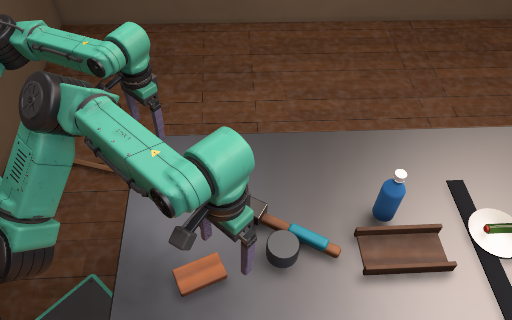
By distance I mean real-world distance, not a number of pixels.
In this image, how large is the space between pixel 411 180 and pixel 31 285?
158.6 cm

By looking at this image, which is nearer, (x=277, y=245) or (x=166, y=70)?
(x=277, y=245)

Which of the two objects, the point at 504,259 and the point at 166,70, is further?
the point at 166,70

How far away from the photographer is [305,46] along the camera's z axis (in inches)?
115.71

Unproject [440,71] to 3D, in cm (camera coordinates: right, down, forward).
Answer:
(120.4, -57.8, 280.2)

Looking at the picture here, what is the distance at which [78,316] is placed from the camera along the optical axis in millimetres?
1502

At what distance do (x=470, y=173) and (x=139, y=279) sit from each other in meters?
0.992

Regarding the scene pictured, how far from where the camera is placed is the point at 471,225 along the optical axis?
1.158m

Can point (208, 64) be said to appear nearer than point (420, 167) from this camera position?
No

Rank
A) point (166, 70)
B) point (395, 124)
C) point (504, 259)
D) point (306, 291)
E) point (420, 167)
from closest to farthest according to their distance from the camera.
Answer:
point (306, 291), point (504, 259), point (420, 167), point (395, 124), point (166, 70)

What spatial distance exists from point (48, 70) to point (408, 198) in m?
2.390

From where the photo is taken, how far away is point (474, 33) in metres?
3.088

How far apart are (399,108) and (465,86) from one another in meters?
0.511

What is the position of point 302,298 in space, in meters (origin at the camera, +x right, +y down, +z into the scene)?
(0.112, 0.333, 1.031)

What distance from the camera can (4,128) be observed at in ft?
7.287

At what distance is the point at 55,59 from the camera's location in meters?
0.850

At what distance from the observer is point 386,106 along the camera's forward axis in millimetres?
2577

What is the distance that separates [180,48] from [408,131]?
1.918 meters

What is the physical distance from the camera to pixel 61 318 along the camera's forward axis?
1496 millimetres

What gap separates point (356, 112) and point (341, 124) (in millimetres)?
144

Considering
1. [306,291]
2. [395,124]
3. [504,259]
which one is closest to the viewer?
[306,291]

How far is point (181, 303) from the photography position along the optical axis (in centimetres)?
101.6

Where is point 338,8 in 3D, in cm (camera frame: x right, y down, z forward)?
(58.9, -108.1, 306.4)
